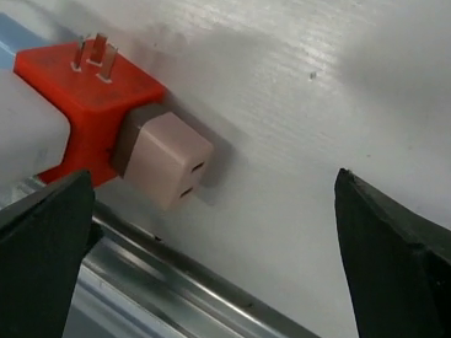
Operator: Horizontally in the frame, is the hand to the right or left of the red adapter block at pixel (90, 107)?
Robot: Right
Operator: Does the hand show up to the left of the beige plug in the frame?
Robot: No
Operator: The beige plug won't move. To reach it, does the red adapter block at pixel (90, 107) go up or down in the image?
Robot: Down
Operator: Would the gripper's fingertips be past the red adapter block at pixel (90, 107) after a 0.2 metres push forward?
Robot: Yes
